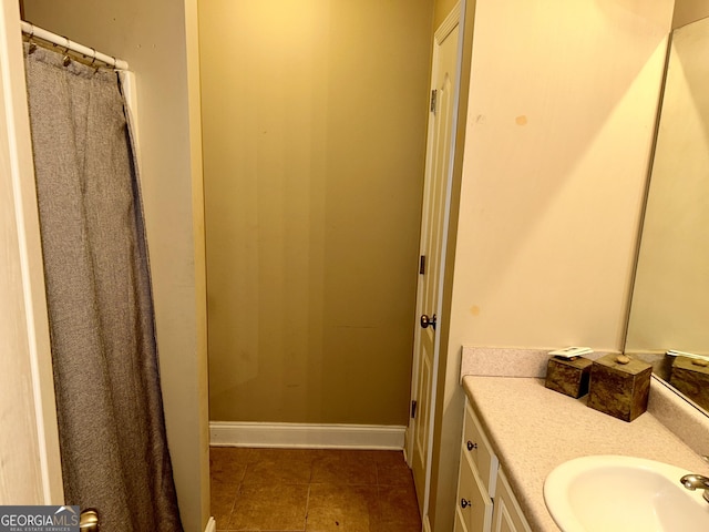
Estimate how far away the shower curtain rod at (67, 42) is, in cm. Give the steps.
Edge pixels: (20, 26), (129, 69)
Real span ≈ 31.9 cm
Apparent span = √((129 − 20)² + (69 − 26)²) = 117 px
Focal length ≈ 490 px
Depth = focal length × real span ÷ apparent span = 490 × 31.9 ÷ 117 = 133.6 cm
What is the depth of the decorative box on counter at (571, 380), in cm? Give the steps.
Edge pixels: (544, 378), (589, 378)
Real span ≈ 14.2 cm
Apparent span = 589 − 544 = 45 px
Depth = focal length × real span ÷ apparent span = 490 × 14.2 ÷ 45 = 154.6 cm
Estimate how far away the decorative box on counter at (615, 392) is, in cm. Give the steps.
Edge pixels: (627, 356), (618, 418)
Real span ≈ 18.3 cm
Apparent span = √((627 − 618)² + (418 − 356)²) = 63 px
Depth = focal length × real span ÷ apparent span = 490 × 18.3 ÷ 63 = 142.3 cm
